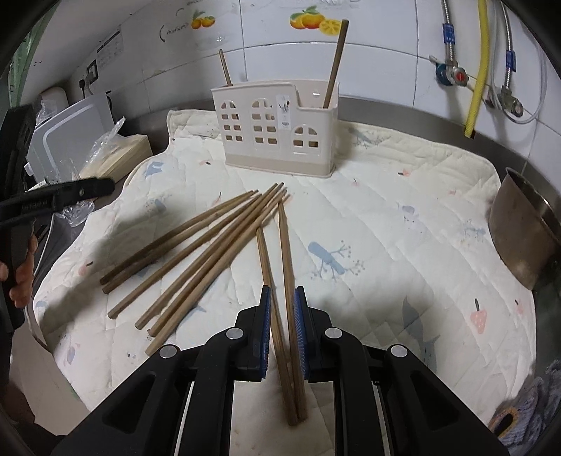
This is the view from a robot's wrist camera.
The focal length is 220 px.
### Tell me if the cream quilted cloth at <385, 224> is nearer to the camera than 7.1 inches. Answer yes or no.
no

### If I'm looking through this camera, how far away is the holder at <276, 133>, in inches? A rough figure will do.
11 inches

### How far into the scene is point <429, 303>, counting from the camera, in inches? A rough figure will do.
6 inches

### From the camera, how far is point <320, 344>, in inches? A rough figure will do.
3 inches

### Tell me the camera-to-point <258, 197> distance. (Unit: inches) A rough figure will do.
11 inches

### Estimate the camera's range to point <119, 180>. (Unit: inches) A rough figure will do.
16 inches

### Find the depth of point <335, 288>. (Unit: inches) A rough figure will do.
7 inches

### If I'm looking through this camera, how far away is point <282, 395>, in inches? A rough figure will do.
5 inches

